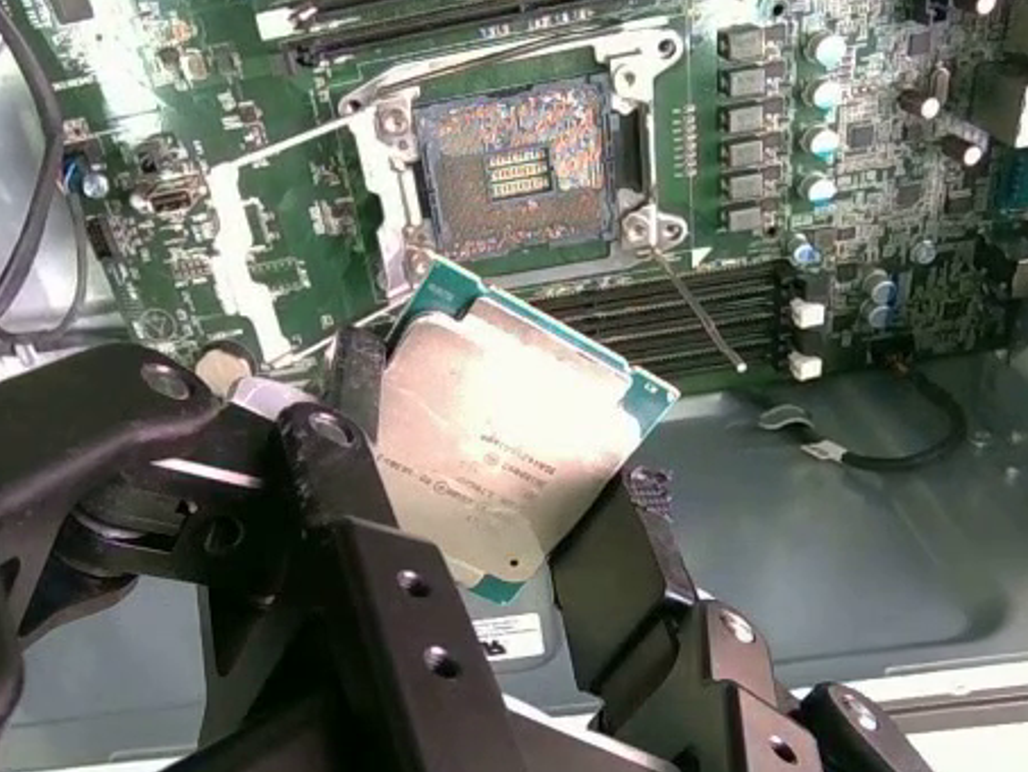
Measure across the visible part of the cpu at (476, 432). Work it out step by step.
True span ≈ 4.0 cm
Endpoints: (381, 379), (591, 497)
Span in pixels = sqrt((591 - 381)^2 + (497 - 379)^2) = 241 px
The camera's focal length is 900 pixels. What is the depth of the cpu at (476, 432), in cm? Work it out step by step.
Depth = focal length * true span / span in pixels = 900 * 4.0 / 241 = 14.9 cm
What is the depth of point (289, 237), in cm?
29.8
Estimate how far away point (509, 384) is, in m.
0.14
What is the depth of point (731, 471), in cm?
29.9
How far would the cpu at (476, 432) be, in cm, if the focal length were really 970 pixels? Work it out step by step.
Depth = focal length * true span / span in pixels = 970 * 4.0 / 241 = 16.1 cm
